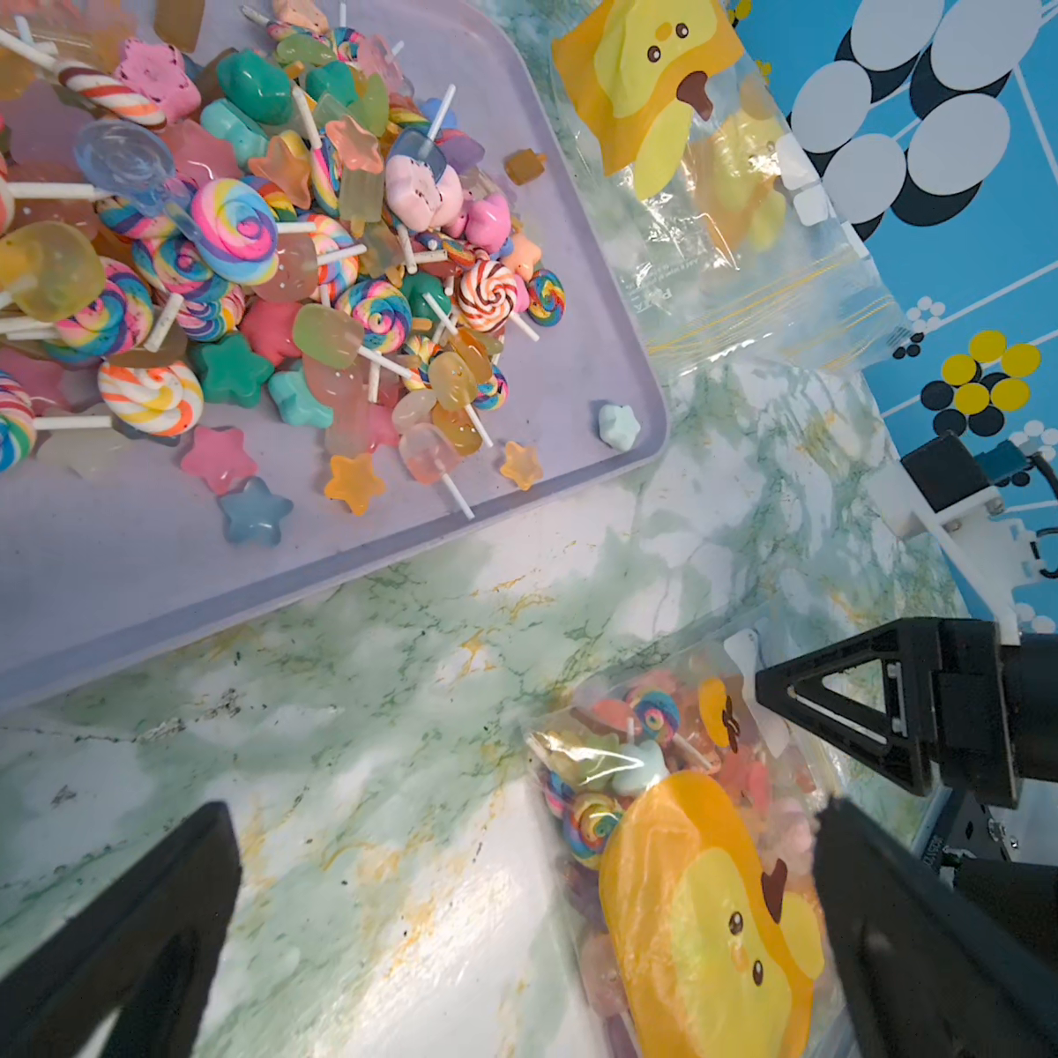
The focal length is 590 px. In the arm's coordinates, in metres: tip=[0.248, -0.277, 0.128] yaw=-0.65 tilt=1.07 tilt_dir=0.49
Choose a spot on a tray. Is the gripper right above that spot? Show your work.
Tray: at (7, 596)
Where the gripper would land: (284, 821)
Gap right in the picture ≈ -0.081 m
Gap up in the picture ≈ 0.050 m
Picture right, in the arm's axes = (cos(yaw), sin(yaw)) = (cos(-0.65), sin(-0.65)) = (0.796, -0.605)
Picture up, in the arm's axes = (-sin(yaw), cos(yaw)) = (0.605, 0.796)
Move = gap right × picture right + gap up × picture up = -0.081 × (0.796, -0.605) + 0.050 × (0.605, 0.796) = (-0.034, 0.089) m
Goal = tip + move = (0.248, -0.277) + (-0.034, 0.089) = (0.214, -0.188) m
Distance to move = √((-0.034)² + 0.089²) = 0.095 m
Lined up (within 0.02 m)? 0.095 ≥ 0.02, so no
